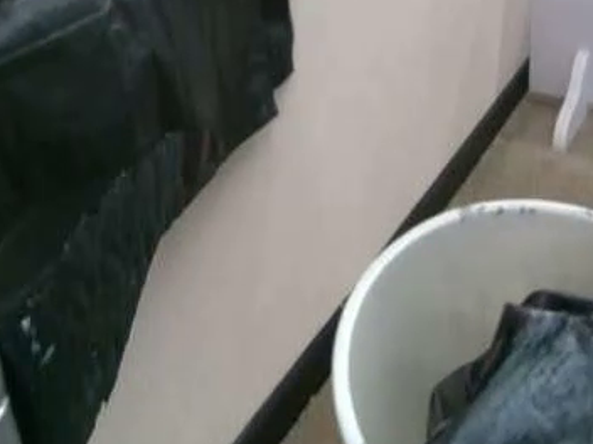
- Determine the distance from the bin at (x=464, y=310) to the spot at pixel (x=295, y=180). Tell me briefly.
- Straight line: 9.4 inches.
